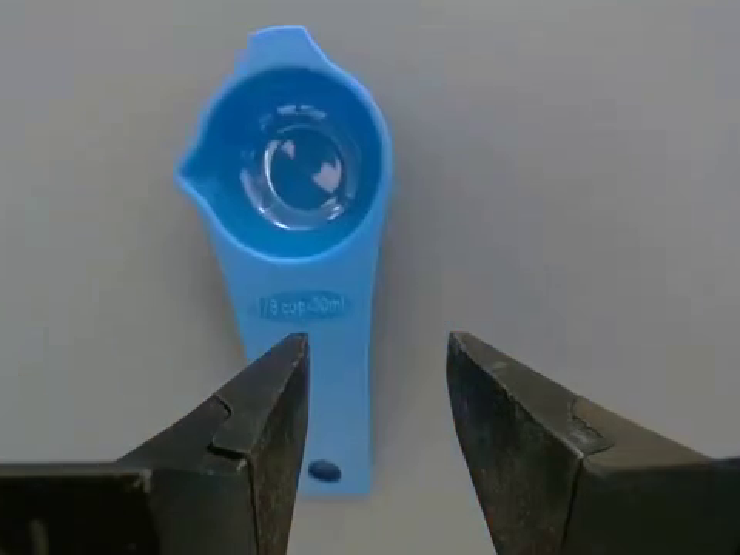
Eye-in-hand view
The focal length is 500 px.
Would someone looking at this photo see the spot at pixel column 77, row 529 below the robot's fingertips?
Yes.

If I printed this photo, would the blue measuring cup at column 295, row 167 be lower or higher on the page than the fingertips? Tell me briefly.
In the photo, the blue measuring cup at column 295, row 167 appears higher than the fingertips.

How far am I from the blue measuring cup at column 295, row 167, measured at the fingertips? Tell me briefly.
About 6.6 centimeters.

